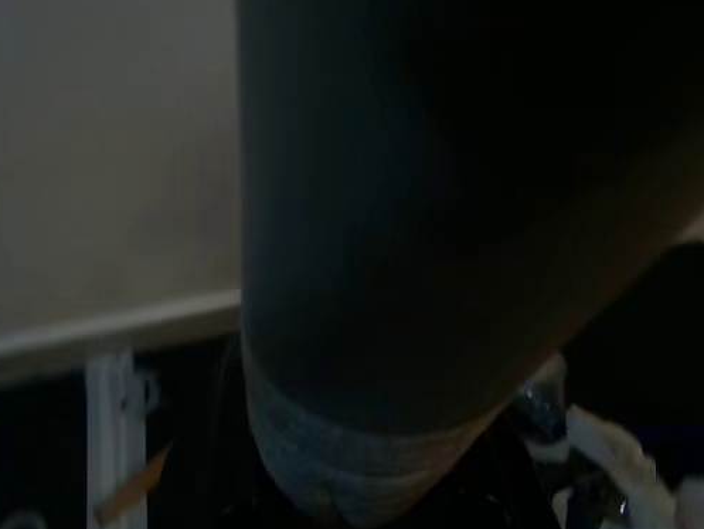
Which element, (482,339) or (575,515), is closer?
(482,339)

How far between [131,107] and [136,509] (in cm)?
48.8

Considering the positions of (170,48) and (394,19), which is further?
(170,48)

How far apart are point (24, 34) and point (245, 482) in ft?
1.22

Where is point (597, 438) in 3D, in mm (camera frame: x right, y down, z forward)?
(257, 183, 596)

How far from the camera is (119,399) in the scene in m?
0.72

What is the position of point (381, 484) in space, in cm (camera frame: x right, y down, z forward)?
(0.3, 2.4, 6.3)

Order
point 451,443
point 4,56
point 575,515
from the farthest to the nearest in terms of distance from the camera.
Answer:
point 575,515 → point 4,56 → point 451,443

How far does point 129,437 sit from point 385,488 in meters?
0.72

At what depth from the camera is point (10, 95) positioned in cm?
37.8

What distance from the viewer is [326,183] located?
4.4 centimetres

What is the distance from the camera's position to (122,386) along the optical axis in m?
0.73

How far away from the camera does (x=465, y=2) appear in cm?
3.6

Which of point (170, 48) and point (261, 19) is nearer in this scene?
point (261, 19)

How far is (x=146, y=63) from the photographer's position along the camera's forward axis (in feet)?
1.24

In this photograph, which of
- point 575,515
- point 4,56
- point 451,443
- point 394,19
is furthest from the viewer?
point 575,515

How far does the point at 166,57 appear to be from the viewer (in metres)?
0.38

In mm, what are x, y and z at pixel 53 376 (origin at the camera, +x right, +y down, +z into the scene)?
(-401, 150, 752)

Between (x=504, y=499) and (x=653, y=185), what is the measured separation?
45mm

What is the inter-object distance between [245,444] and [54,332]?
71.2 cm

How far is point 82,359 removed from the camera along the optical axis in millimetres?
749

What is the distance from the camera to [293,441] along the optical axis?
2.46 inches
